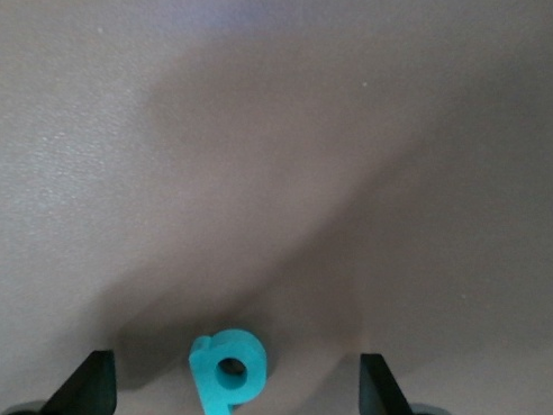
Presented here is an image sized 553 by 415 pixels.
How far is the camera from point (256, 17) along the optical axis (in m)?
0.129

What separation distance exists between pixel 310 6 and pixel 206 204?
0.224 feet

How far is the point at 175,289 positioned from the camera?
0.480ft

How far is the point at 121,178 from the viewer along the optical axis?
0.138m

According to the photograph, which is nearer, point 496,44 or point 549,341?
point 496,44

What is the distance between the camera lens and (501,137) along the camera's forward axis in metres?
0.140

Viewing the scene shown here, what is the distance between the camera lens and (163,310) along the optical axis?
0.148m

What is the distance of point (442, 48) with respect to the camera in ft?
0.437

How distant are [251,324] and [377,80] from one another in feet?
0.296

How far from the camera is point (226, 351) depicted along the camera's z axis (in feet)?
0.469

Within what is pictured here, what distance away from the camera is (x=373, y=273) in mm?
148

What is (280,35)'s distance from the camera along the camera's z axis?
130 mm

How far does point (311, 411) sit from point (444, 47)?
132 millimetres

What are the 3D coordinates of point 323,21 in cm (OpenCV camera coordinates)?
(1.4, -5.6, 13.0)

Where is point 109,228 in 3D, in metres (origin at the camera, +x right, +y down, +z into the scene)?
(-0.055, 0.007, 0.141)

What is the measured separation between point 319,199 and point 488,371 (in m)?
0.090

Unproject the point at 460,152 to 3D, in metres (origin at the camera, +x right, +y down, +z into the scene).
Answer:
(0.059, -0.018, 0.140)

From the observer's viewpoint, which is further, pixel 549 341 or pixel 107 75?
pixel 549 341

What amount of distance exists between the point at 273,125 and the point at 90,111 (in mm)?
57
